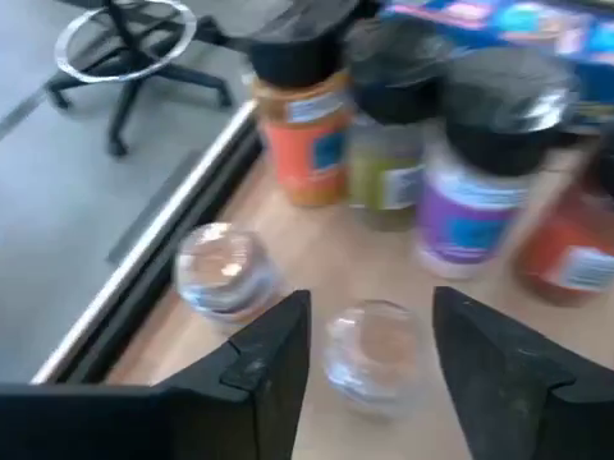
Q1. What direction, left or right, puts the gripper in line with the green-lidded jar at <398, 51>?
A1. right

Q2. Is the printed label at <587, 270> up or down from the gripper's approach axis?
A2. down

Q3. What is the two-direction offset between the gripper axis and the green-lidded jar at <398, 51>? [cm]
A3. 1.2 cm right, 6.6 cm up

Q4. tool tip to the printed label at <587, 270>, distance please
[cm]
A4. 12.3 cm

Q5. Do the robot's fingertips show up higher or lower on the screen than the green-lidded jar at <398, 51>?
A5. lower

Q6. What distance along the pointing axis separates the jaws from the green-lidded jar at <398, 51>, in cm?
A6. 6.6 cm

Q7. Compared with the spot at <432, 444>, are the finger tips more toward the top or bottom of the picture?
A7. top

